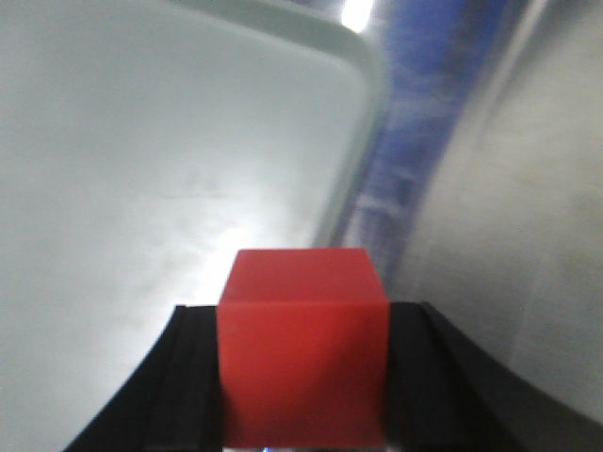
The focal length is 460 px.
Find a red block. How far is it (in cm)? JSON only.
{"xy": [304, 313], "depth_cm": 9.2}
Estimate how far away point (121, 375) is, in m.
0.20
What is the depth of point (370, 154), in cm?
20.9
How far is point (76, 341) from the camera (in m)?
0.20
